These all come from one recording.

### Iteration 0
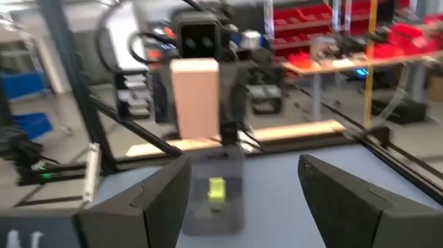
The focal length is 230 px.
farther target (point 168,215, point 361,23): point 361,23
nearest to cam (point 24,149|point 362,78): point 24,149

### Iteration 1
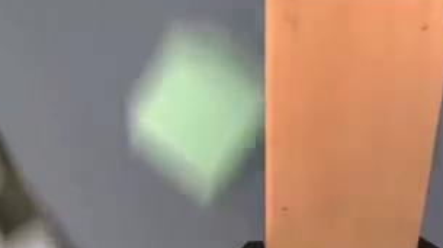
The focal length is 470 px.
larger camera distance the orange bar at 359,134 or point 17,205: point 17,205
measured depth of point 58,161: 0.18 meters
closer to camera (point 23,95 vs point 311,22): point 311,22

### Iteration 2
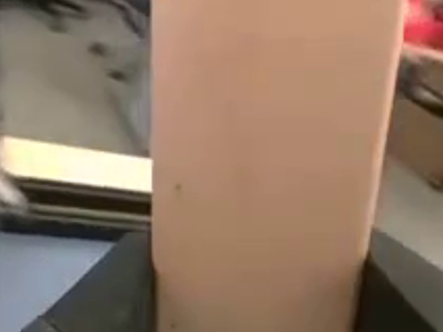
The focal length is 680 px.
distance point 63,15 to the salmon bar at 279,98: 3.83 meters
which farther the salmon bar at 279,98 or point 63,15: point 63,15
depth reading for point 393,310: 0.08 meters
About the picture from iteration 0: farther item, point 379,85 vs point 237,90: point 379,85
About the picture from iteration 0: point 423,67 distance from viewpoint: 2.47 meters

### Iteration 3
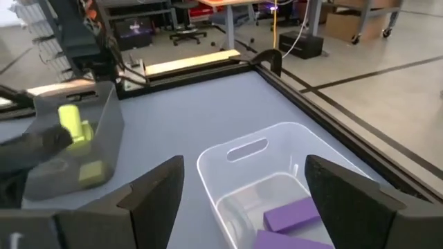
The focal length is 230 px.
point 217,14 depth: 2.81 meters
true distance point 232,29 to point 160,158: 2.41 meters
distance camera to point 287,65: 2.69 meters
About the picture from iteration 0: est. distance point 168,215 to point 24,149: 0.76 meters
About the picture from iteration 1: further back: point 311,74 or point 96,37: point 96,37
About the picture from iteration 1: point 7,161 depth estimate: 0.19 meters
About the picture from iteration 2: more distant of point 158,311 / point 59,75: point 59,75
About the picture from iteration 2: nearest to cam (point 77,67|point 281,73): point 281,73
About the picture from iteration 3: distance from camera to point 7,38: 3.66 meters
